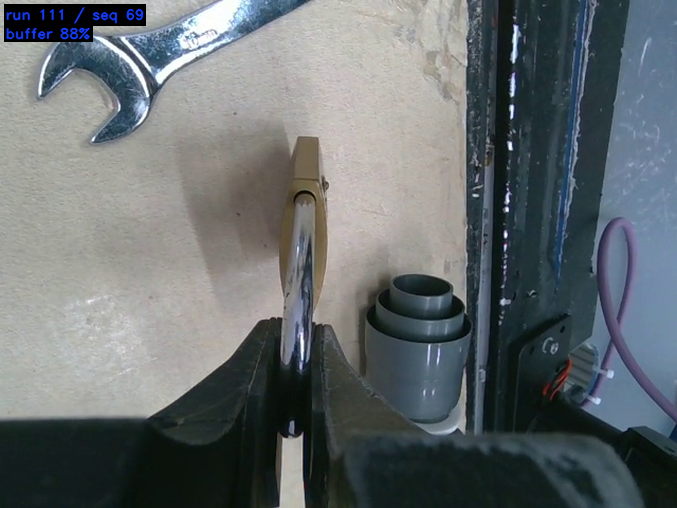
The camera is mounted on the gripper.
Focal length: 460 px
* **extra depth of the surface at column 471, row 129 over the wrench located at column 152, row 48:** 0.11 meters
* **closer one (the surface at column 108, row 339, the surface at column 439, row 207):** the surface at column 108, row 339
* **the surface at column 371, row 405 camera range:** 0.08 meters
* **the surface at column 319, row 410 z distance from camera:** 0.08 meters
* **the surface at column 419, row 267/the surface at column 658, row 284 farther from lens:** the surface at column 658, row 284
